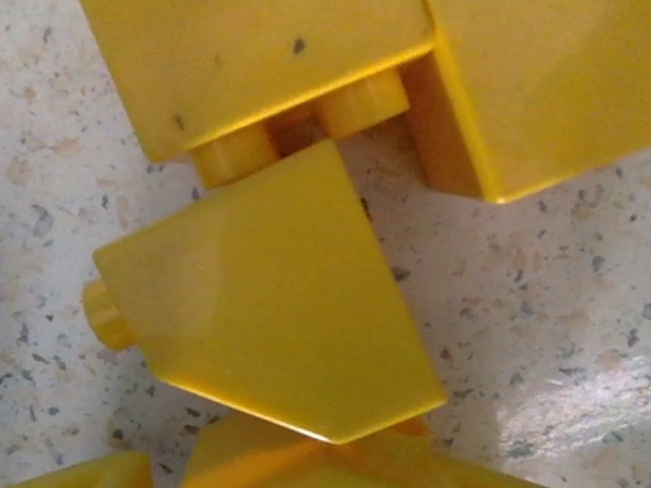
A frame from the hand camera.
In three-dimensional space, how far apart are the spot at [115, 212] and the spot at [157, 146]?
roughly 3.6 cm
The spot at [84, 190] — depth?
roughly 9.0 cm
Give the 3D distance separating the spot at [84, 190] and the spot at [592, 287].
roughly 8.2 cm
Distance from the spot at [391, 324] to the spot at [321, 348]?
roughly 0.8 cm
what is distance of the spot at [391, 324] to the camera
roughly 6.2 cm
